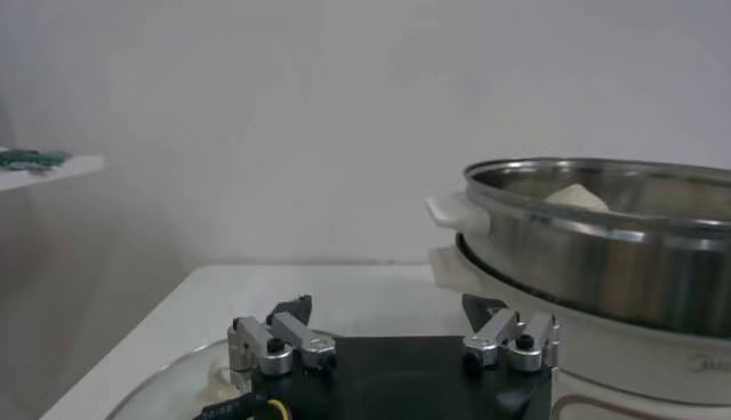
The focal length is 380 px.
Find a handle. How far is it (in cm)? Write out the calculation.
Pixel: (458, 215)
Edges: (430, 213), (487, 213)
Size in the image = 487 - 430 = 57 px
Physical size: about 4.9 cm
Distance = focal length * physical size / size in the image = 380 * 4.9 / 57 = 32.7 cm
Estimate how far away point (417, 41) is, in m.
0.599
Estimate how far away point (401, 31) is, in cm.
59.5
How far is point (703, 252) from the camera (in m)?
0.218
